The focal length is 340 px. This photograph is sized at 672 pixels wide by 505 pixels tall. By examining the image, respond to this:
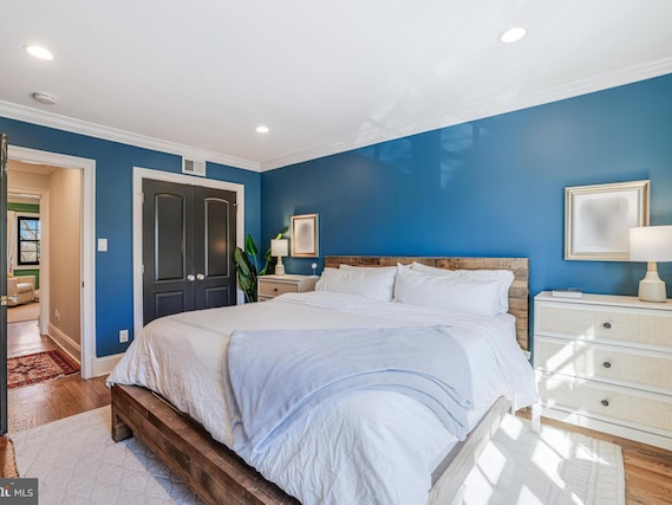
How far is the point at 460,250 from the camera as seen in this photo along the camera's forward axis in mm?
3188

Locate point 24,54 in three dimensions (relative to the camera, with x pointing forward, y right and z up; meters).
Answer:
(2.19, -2.01, 1.27)

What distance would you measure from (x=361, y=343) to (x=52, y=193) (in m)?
5.25

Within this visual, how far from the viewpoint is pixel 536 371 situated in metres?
2.43

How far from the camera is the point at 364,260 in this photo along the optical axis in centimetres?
381

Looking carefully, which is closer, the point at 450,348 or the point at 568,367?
the point at 450,348

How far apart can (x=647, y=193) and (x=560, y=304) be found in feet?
3.16

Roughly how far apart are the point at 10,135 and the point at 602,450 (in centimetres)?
513

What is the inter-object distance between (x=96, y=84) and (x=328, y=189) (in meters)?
2.47

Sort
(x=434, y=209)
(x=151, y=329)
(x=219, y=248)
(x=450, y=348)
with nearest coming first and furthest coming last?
(x=450, y=348)
(x=151, y=329)
(x=434, y=209)
(x=219, y=248)

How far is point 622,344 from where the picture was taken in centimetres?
213

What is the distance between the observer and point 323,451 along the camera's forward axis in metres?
1.20

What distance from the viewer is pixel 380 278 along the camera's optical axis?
3.16 metres

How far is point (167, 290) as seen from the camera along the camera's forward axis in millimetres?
4071

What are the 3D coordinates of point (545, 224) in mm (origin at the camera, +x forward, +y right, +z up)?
(2749, 1671, 227)

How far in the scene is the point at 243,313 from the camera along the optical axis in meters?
2.45

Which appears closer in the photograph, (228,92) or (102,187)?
(228,92)

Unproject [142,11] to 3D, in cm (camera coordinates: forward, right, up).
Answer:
(181, -102, 127)

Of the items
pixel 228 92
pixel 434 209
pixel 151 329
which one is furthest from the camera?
pixel 434 209

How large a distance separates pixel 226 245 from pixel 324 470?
3.89 meters

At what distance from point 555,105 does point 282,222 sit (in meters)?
3.34

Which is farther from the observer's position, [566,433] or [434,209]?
[434,209]

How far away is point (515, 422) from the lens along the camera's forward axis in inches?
98.8
